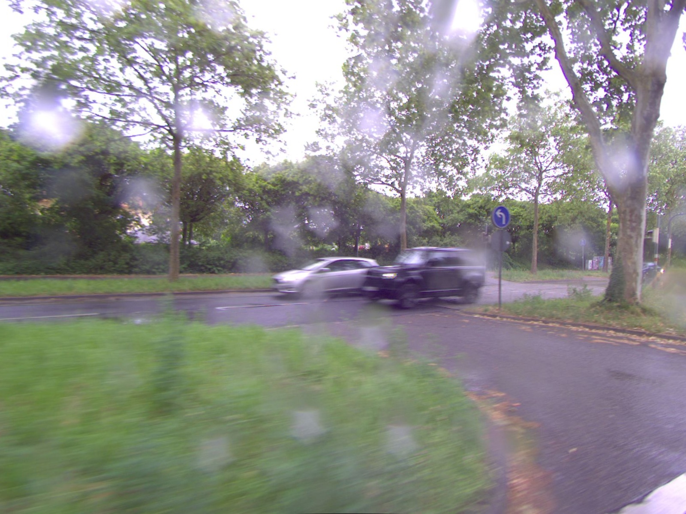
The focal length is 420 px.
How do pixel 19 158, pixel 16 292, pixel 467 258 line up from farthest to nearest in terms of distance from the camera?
1. pixel 19 158
2. pixel 16 292
3. pixel 467 258

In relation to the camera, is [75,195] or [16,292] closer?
[16,292]

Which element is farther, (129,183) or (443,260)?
(129,183)

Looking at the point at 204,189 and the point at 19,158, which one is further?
the point at 204,189

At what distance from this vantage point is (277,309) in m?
11.7

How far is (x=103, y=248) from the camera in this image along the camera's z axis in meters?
20.8

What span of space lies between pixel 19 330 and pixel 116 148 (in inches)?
733

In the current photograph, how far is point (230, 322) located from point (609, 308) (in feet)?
28.7

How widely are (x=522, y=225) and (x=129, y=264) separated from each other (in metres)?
31.3

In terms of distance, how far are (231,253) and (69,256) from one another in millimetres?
7466

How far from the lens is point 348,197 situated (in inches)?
1082

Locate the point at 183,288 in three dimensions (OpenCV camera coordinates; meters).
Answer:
(-5.88, 1.12, 15.72)

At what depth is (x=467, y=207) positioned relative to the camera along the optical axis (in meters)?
31.1

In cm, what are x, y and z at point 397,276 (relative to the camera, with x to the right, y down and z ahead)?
(183, 62, 1398)

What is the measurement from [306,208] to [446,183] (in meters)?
9.30

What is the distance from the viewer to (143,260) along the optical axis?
21.5 m

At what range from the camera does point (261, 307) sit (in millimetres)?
11794

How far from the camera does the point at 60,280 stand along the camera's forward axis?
48.0 feet

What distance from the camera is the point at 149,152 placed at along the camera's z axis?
812 inches

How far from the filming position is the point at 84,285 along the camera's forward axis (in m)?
14.5

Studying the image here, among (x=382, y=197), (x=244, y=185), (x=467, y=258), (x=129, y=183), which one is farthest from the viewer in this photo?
(x=382, y=197)

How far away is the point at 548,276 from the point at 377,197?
1283 cm

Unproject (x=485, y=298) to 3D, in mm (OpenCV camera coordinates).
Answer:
(4417, 1236, 12986)
